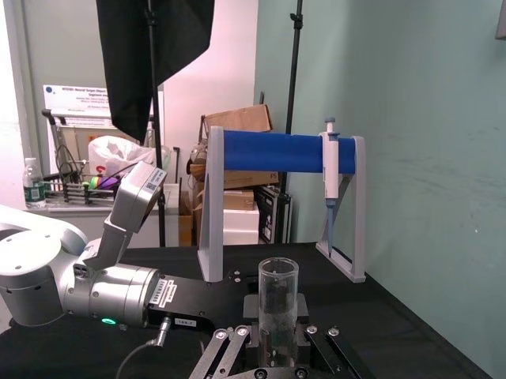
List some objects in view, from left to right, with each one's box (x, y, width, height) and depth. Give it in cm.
- plastic water bottle: [23, 158, 23, 50]; 109.6 cm
- white poster: [43, 84, 121, 89]; 249.6 cm
- white plastic bag: [89, 136, 81, 40]; 130.5 cm
- cardboard box: [178, 215, 15, 31]; 209.2 cm
- cardboard box: [203, 104, 69, 28]; 176.5 cm
- white box: [223, 229, 36, 17]; 177.1 cm
- white box: [224, 203, 35, 31]; 175.4 cm
- cardboard box: [224, 171, 54, 19]; 186.6 cm
- cardboard box: [224, 190, 31, 21]; 179.4 cm
- black box: [255, 186, 37, 58]; 165.5 cm
- black light stand: [280, 0, 23, 193]; 95.1 cm

